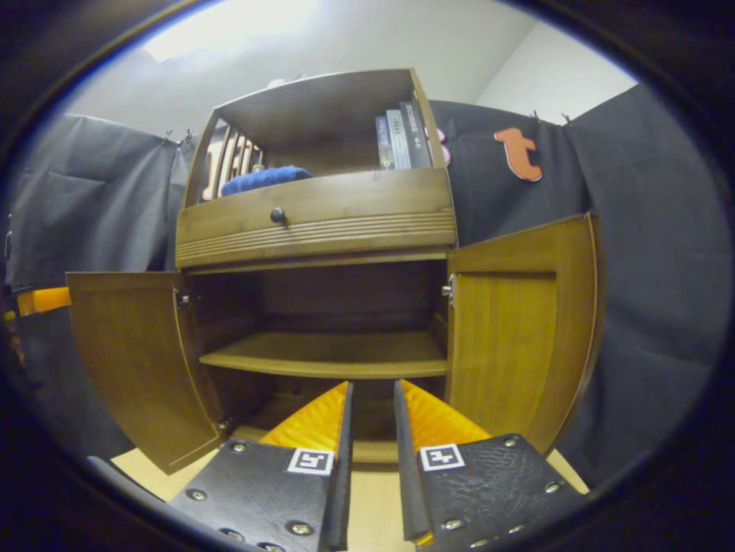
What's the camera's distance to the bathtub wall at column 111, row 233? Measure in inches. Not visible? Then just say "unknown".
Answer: unknown
Can you see the inner shelf?
Answer: yes
Where along the depth axis is pixel column 559, row 290, counting from the camera? Measure in inches.
Answer: around 4.8 inches
